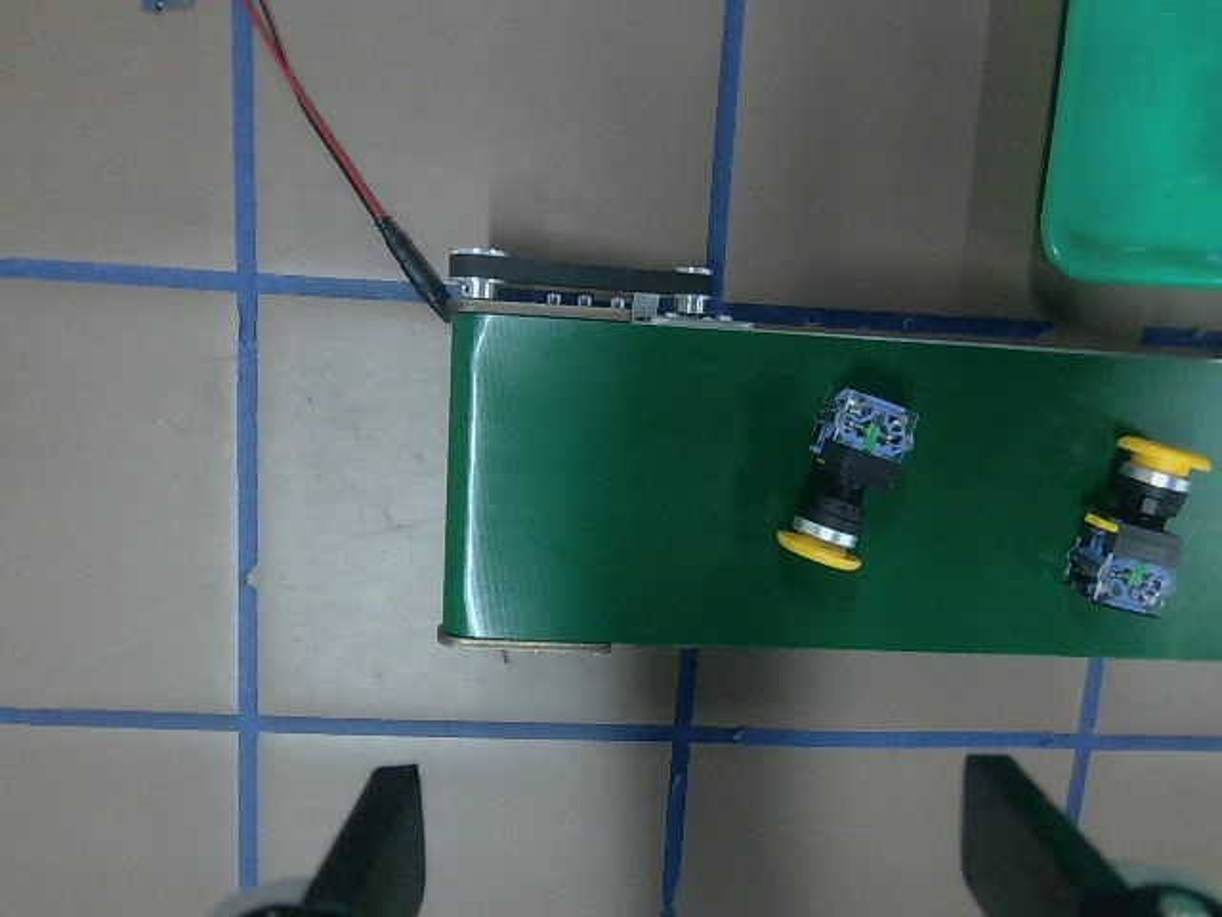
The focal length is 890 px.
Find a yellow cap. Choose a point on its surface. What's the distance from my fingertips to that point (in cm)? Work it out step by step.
Where the fingertips would meet: pixel (684, 779), depth ≈ 16.0 cm
Yellow cap: pixel (799, 543), depth ≈ 39.8 cm
Ahead = object depth − fingertip depth = 39.8 − 16.0 = 23.8 cm
Right of the fingertips ≈ 7.0 cm
Down from the fingertips ≈ -2.1 cm
Straight-line distance = √(ahead² + right² + down²) = √(23.8² + 7.0² + (-2.1)²) = 24.9 cm
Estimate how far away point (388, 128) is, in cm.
43.8
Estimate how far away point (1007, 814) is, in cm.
12.8
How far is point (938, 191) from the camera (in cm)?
46.1
